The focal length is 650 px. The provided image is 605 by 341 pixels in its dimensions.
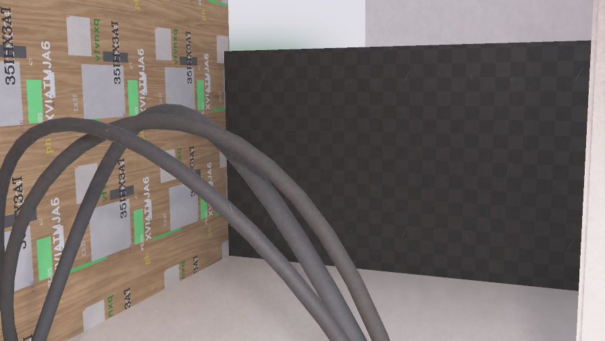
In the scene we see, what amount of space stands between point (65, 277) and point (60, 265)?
0.01 meters

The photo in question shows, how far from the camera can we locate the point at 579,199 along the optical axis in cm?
96.8

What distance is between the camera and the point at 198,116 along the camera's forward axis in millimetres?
480

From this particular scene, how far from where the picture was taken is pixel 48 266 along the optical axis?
30.60 inches

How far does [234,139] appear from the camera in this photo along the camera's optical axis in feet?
1.34

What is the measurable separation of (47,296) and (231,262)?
559mm

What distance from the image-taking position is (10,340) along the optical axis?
1.865ft

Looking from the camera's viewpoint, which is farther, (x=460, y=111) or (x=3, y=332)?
(x=460, y=111)

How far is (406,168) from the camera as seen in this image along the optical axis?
1061 millimetres

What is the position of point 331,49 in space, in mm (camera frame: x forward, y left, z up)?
(1082, -48, 202)

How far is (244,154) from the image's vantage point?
40.7cm

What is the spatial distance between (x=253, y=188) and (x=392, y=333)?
1.522ft

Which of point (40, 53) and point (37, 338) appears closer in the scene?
point (37, 338)

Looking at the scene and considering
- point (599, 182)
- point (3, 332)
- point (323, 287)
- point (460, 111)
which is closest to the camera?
point (599, 182)

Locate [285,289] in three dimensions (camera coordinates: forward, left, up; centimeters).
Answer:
(100.3, 2.6, -18.5)

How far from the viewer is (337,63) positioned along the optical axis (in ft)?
3.55

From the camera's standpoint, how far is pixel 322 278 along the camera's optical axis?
398mm

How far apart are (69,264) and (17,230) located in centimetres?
11.5

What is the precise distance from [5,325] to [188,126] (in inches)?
11.04

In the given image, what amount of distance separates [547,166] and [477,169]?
0.10m

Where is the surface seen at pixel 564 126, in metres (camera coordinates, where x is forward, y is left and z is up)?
(0.963, -0.391, 0.066)

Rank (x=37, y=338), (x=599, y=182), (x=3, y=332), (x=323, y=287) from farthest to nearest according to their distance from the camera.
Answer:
(x=37, y=338), (x=3, y=332), (x=323, y=287), (x=599, y=182)

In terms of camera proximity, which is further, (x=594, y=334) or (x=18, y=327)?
(x=18, y=327)
